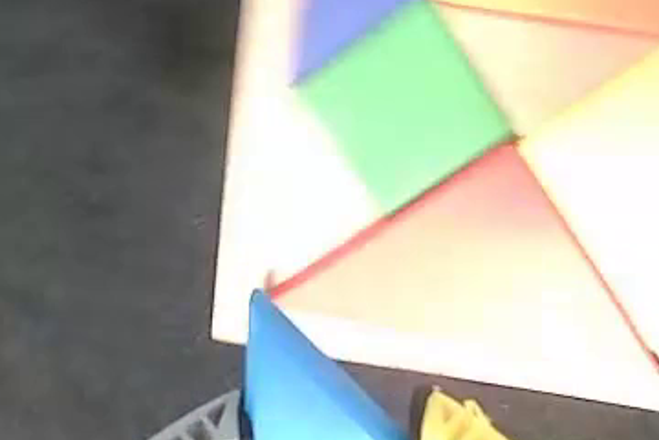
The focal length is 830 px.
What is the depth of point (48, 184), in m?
0.210
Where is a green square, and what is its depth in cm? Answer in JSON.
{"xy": [407, 110], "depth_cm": 18.8}
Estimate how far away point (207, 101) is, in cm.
19.7
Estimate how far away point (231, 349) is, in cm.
22.0
